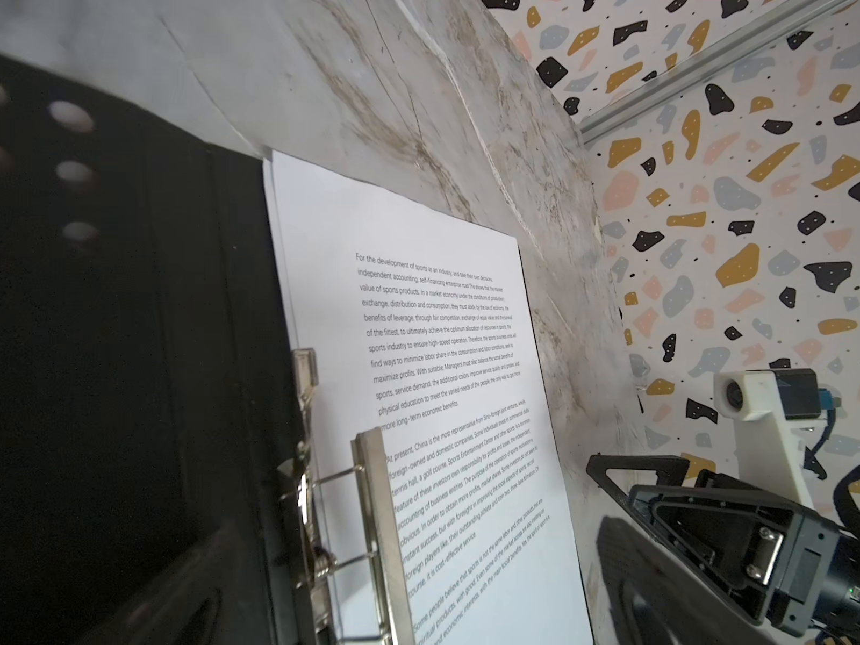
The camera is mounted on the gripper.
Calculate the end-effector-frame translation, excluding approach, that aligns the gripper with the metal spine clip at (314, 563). 3.2 centimetres to the left, 2.2 centimetres down
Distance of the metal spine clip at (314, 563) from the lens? 11.3 centimetres
